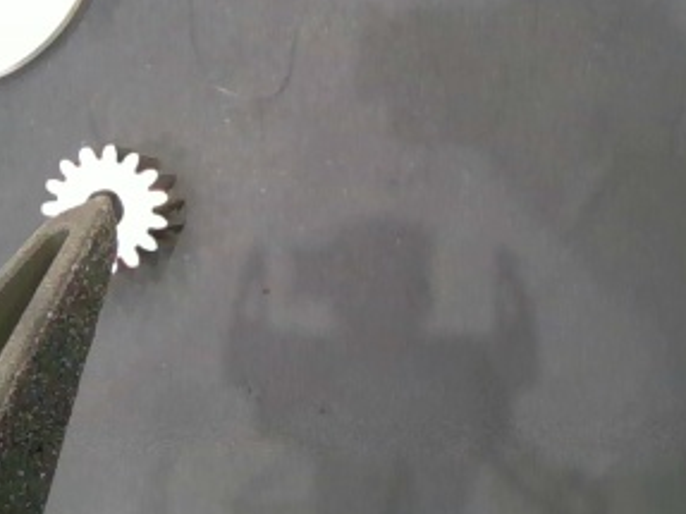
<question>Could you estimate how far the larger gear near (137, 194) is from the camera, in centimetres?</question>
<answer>32.0 centimetres</answer>
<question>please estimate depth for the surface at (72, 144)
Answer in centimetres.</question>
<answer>33.4 centimetres</answer>
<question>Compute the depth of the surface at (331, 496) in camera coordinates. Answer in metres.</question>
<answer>0.339 metres</answer>
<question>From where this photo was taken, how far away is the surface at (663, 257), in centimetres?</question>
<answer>32.8 centimetres</answer>
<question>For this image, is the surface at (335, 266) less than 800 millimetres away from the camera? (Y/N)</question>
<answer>Y</answer>
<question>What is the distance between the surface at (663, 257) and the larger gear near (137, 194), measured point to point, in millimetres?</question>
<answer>222 millimetres</answer>
